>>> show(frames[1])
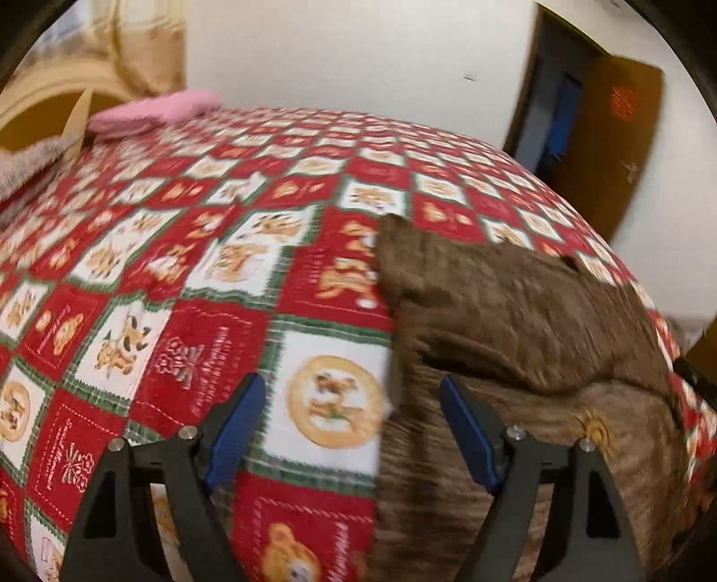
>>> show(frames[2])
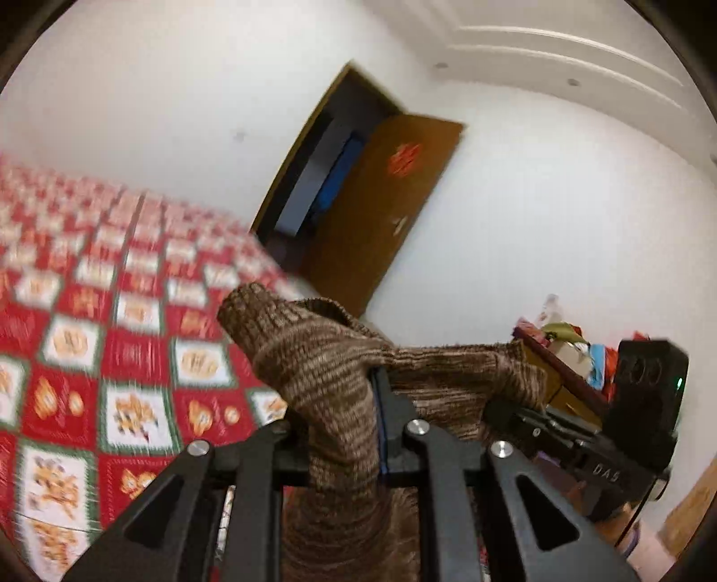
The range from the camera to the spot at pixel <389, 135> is 227.4 centimeters.
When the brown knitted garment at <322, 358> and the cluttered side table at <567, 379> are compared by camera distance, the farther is the cluttered side table.
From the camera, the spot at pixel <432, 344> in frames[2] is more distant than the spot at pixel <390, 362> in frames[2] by 178.5 centimeters.
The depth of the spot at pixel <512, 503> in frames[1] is 4.5 centimeters.
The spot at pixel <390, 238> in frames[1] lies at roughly 22.9 centimeters from the camera.
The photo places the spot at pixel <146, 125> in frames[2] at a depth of 111.2 centimeters.
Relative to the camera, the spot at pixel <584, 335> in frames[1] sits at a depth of 17.8 centimeters.
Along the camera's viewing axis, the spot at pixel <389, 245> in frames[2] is 219.0 centimeters out.
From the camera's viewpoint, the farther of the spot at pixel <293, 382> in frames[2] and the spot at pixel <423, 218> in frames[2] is the spot at pixel <423, 218> in frames[2].
